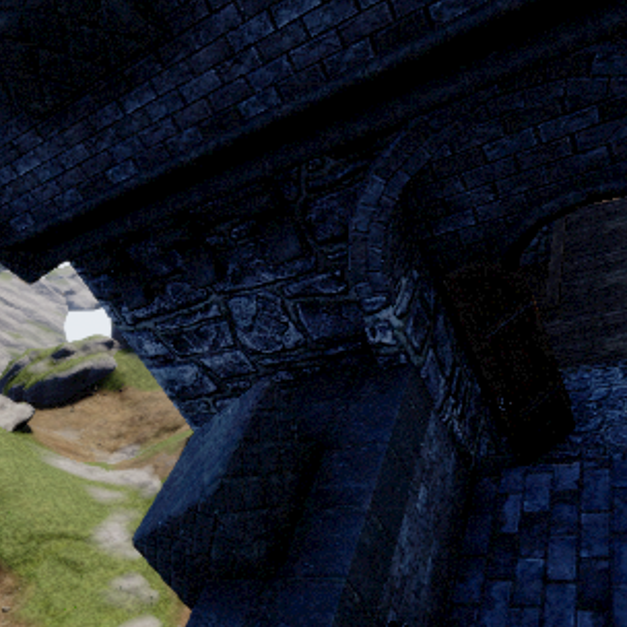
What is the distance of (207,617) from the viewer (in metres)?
4.89

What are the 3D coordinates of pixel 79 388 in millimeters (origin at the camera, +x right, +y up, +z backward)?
(-16688, -5419, -44748)

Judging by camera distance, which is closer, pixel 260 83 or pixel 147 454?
pixel 260 83

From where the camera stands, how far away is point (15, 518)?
26.4 metres

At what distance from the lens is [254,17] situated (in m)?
4.75

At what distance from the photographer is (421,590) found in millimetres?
5710

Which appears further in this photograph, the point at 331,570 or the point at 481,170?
the point at 481,170

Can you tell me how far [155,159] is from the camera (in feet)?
18.5

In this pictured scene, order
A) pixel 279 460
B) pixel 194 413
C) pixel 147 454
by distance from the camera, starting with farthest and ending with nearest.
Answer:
pixel 147 454
pixel 194 413
pixel 279 460

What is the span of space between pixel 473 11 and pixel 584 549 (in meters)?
4.51

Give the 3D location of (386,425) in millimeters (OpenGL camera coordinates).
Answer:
(621, -1026, -5920)

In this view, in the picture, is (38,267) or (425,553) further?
(38,267)

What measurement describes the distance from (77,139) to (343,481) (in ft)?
12.3

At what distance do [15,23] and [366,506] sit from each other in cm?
442

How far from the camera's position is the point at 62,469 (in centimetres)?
3256

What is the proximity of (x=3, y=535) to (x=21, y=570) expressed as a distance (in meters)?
1.84

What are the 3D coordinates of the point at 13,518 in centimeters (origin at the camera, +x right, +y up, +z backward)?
(-1299, -889, -2634)

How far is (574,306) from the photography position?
9.85m

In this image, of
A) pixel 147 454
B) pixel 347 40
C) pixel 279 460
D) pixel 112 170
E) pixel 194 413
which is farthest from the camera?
pixel 147 454

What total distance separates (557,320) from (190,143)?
6287 mm

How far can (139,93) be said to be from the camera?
532 centimetres

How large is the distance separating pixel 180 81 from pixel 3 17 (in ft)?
4.30

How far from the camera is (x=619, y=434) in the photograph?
299 inches
